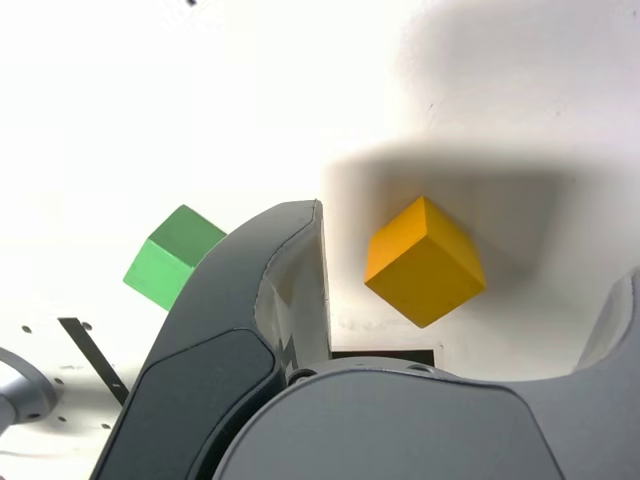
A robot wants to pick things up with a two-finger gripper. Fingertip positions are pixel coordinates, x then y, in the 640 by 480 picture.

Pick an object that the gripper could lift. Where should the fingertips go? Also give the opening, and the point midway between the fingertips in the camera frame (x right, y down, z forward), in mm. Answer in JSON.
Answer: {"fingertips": [[360, 287], [488, 198]], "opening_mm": 84, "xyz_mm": [54, 3, 206]}

